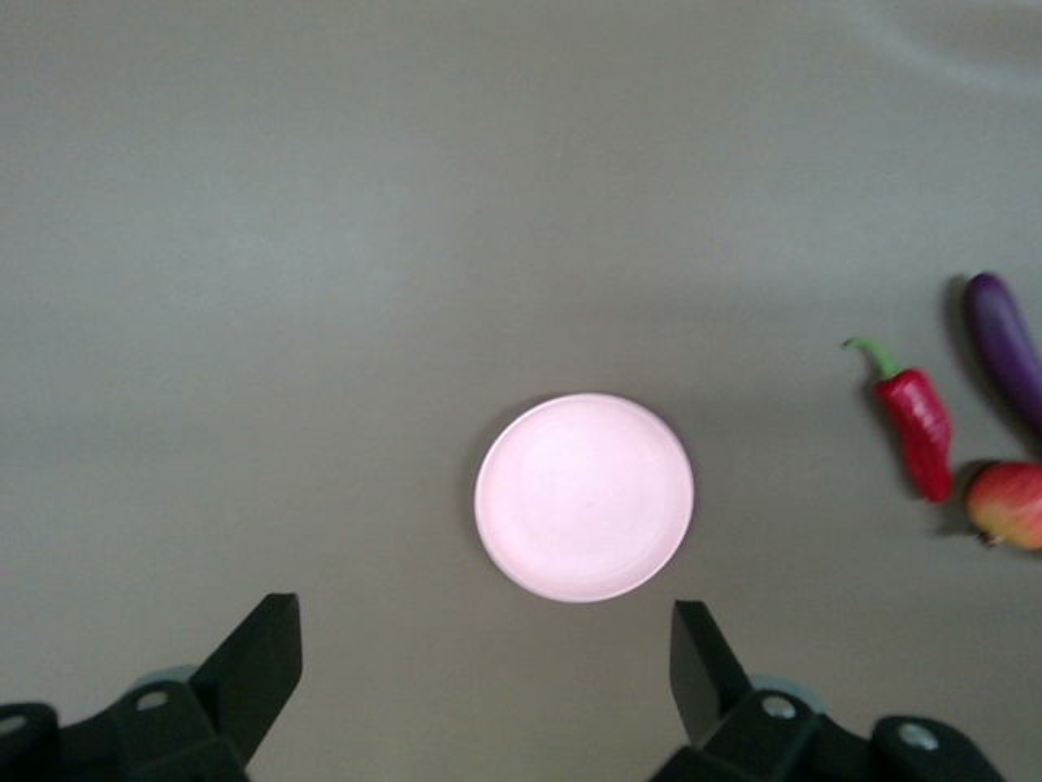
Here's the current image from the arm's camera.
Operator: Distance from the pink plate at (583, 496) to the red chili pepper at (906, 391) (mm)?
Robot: 302 mm
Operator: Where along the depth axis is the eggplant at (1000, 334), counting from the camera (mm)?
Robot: 545 mm
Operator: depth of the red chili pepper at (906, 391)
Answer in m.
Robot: 0.556 m
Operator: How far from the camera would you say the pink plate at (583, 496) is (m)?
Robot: 0.598 m
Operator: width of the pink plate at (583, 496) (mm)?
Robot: 199 mm
